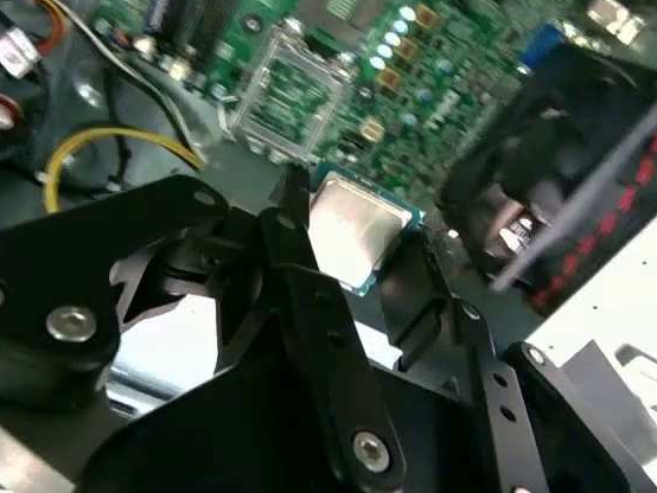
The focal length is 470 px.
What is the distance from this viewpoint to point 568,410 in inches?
4.04

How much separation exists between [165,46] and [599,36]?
232 millimetres

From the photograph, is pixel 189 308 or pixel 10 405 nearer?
pixel 10 405

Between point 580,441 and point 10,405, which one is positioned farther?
point 580,441

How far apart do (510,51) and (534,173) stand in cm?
11.5

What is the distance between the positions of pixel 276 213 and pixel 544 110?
0.17 meters

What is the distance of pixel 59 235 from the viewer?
7.8cm

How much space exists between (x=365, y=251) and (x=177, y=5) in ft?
0.62

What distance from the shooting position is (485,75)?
280mm

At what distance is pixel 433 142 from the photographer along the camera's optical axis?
301mm

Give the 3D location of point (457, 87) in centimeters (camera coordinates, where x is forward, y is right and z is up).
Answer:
(28.4, 7.7, 9.6)

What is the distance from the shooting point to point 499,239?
0.21 metres

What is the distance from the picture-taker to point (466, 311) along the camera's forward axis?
119mm

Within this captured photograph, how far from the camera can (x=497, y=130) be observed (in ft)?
0.80

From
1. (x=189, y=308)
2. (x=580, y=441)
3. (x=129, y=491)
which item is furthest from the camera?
(x=189, y=308)

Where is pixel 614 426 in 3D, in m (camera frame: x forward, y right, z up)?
(0.283, 0.173, -0.109)

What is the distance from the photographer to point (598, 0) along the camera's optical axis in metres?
0.24

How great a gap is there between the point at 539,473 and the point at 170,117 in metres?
0.27

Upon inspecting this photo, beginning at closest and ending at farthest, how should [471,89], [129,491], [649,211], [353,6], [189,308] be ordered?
1. [129,491]
2. [649,211]
3. [189,308]
4. [353,6]
5. [471,89]

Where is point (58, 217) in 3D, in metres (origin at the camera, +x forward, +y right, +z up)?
(0.081, -0.048, 0.005)

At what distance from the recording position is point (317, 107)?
28.9 cm

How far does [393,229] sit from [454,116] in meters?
0.17

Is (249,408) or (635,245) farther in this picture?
(635,245)
